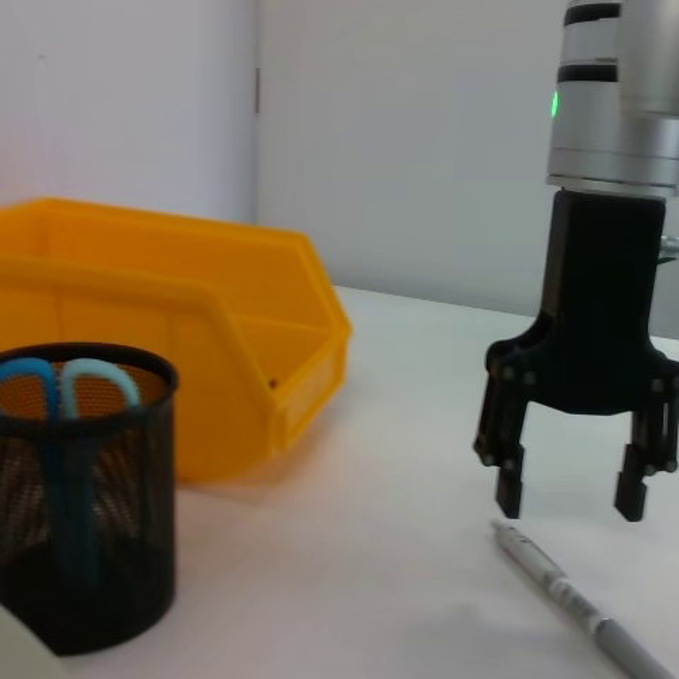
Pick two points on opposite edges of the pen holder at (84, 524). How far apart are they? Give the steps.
True span ≈ 12.8 cm
Edges: (89, 343), (89, 652)
Span in the image = 652 − 343 = 309 px
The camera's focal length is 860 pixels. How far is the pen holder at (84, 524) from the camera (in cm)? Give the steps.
Distance from the camera = focal length × true span / span in the image = 860 × 12.8 / 309 = 35.6 cm
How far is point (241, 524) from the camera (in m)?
0.447
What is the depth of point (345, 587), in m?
0.404
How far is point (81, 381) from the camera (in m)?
0.380
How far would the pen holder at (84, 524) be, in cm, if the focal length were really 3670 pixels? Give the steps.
Distance from the camera = focal length × true span / span in the image = 3670 × 12.8 / 309 = 152.0 cm
